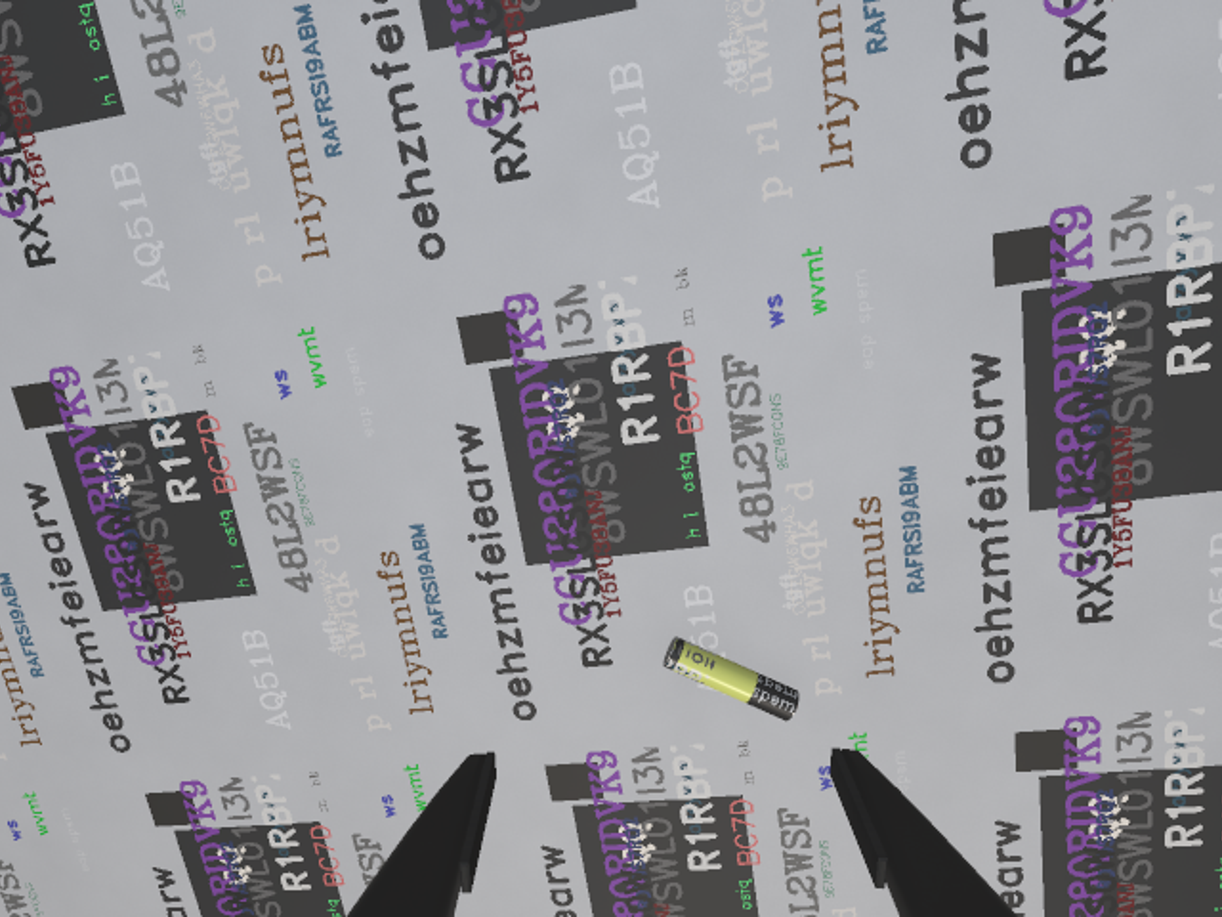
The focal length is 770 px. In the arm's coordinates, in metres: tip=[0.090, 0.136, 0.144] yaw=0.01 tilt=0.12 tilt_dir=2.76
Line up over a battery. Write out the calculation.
Battery: pixel (732, 679)
Going straight down, the gripper lands at: (674, 621)
Error right in the image ≈ 0.019 m
Error up in the image ≈ -0.015 m
Image right, in the arm's axes = (cos(yaw), sin(yaw)) = (cos(0.01), sin(0.01)) = (1.000, 0.010)
Image up, in the arm's axes = (-sin(yaw), cos(yaw)) = (-0.010, 1.000)
Move = error right × image right + error up × image up = 0.019 × (1.000, 0.010) + (-0.015) × (-0.010, 1.000) = (0.019, -0.015) m
New position = tip + move = (0.090, 0.136) + (0.019, -0.015) = (0.109, 0.121) m
Distance to move = √(0.019² + (-0.015)²) = 0.024 m
Lined up already (within 0.02 m)? 0.024 ≥ 0.02, so no
